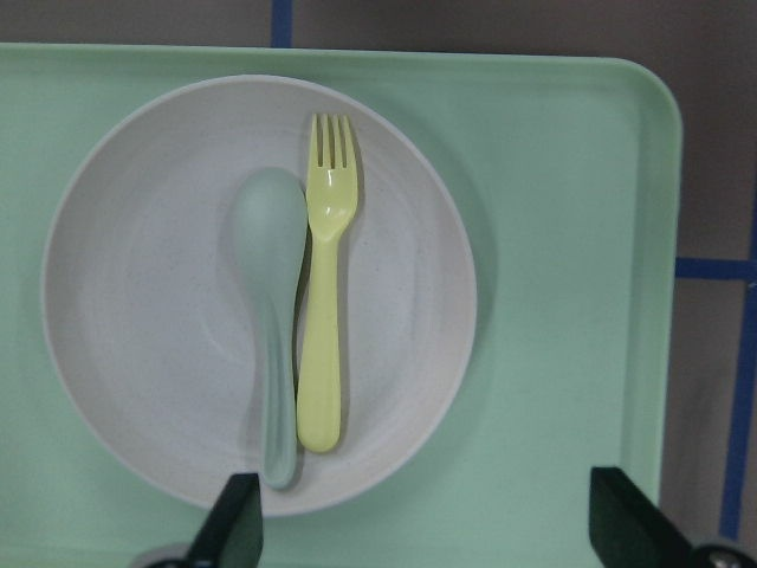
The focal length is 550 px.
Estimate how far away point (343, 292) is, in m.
0.27
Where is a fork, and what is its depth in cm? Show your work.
Pixel: (332, 165)
Endpoints: (321, 452), (335, 116)
Size in pixels = √((335 - 321)² + (452 - 116)²) = 336 px
Real size ≈ 16.1 cm
Distance = focal length · real size / size in pixels = 550 · 16.1 / 336 = 26.4 cm
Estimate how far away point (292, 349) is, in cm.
27.8
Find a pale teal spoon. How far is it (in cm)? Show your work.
Pixel: (269, 213)
Endpoints: (269, 168), (269, 485)
Size in pixels = 485 - 168 = 317 px
Real size ≈ 15.7 cm
Distance = focal length · real size / size in pixels = 550 · 15.7 / 317 = 27.2 cm
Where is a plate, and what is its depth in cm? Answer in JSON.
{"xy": [148, 326], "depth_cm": 27.7}
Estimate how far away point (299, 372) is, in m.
0.27
